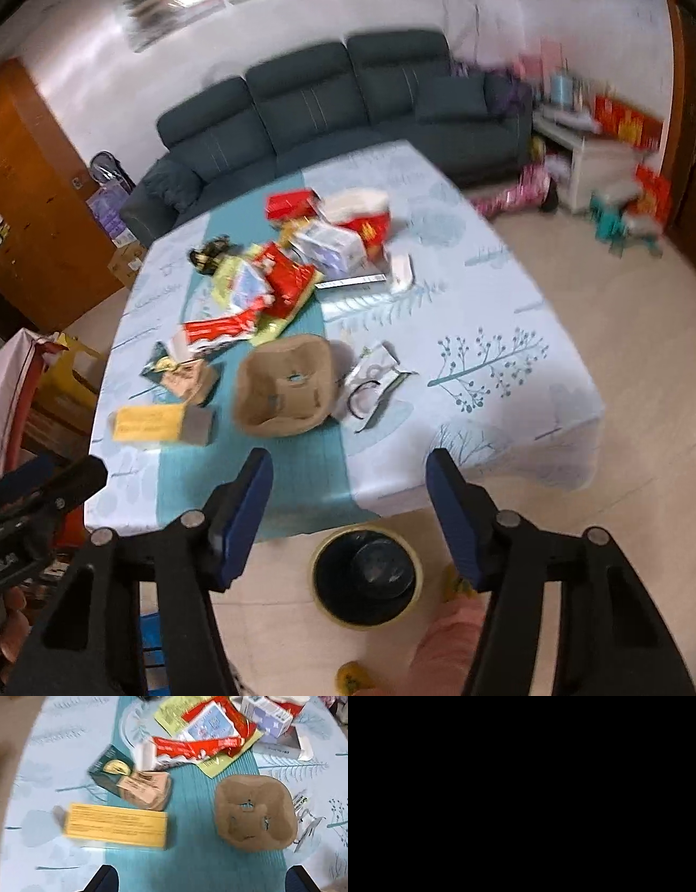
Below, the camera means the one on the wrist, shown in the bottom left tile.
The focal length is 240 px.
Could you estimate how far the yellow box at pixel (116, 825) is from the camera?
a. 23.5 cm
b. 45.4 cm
a
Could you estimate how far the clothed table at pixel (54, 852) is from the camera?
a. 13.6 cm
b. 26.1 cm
b
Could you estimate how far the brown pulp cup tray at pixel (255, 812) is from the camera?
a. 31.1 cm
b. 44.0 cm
a
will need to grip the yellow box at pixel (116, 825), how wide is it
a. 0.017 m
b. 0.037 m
b
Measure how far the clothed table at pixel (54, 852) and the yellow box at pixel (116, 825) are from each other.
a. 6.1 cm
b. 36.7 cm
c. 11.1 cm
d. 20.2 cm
c
